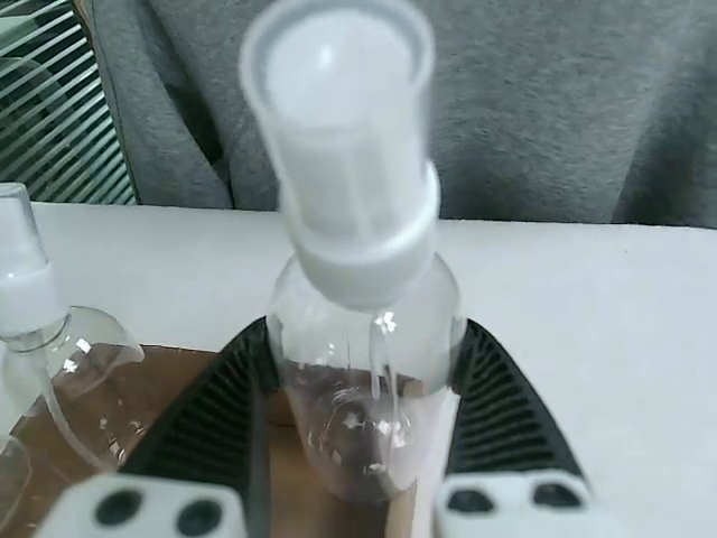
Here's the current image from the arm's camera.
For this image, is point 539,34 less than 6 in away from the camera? No.
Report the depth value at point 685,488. 20.5 cm.
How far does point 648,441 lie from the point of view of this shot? 22.0 cm.
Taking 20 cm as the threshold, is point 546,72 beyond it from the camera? Yes.
